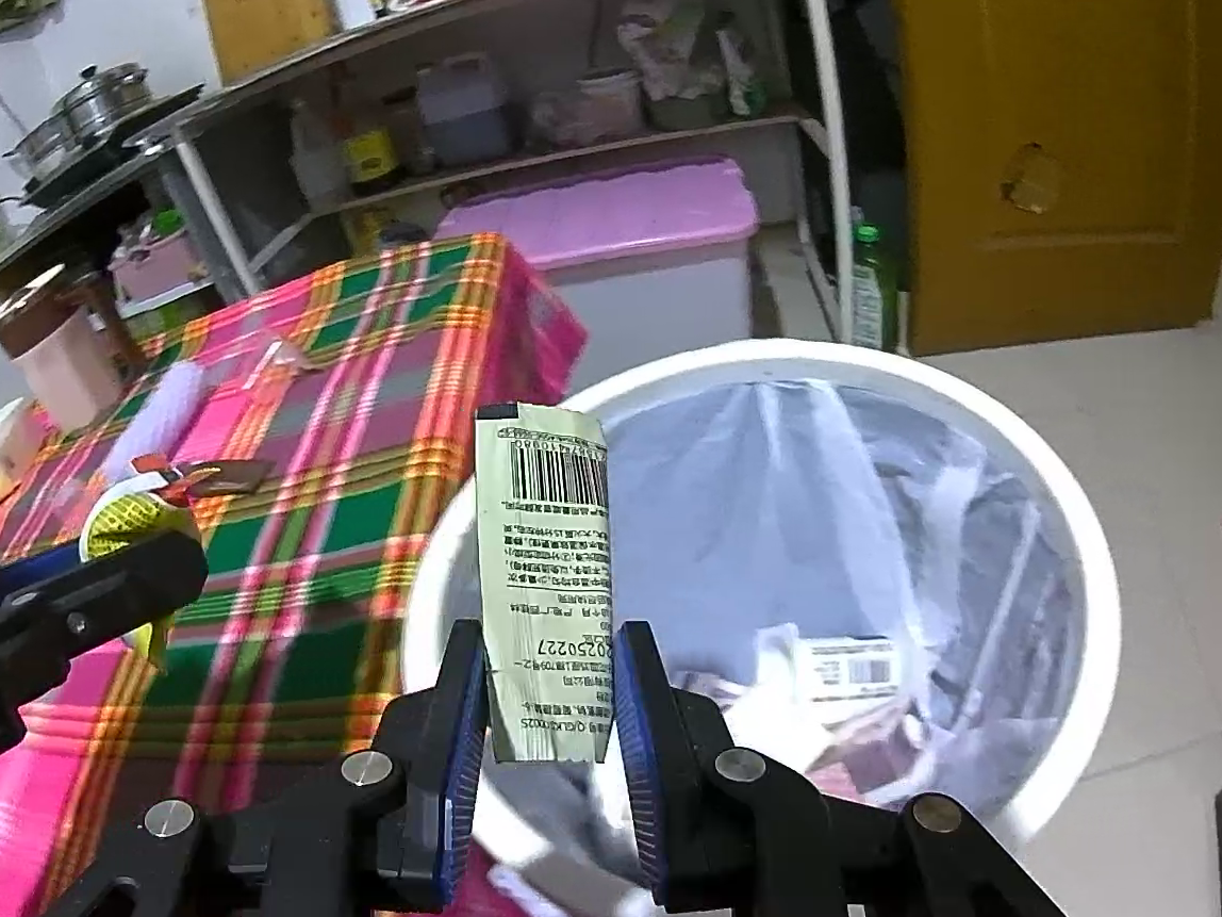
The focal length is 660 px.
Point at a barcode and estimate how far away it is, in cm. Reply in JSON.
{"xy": [559, 476], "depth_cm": 14.2}
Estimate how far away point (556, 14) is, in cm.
104.8
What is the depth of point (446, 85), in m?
1.045
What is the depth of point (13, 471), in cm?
43.3
